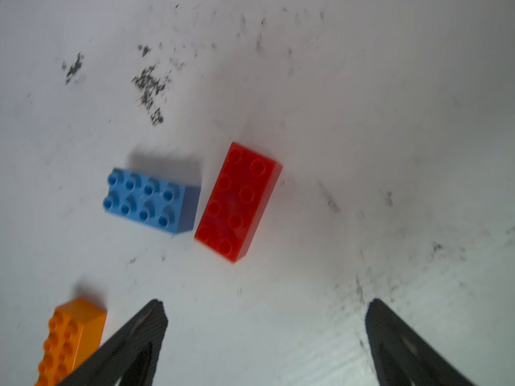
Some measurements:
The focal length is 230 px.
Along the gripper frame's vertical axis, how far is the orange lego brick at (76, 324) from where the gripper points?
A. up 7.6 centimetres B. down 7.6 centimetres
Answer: B. down 7.6 centimetres
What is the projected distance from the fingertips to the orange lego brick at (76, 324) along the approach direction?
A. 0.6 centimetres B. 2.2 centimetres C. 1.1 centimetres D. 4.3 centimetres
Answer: D. 4.3 centimetres
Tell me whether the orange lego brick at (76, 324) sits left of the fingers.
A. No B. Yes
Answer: B. Yes
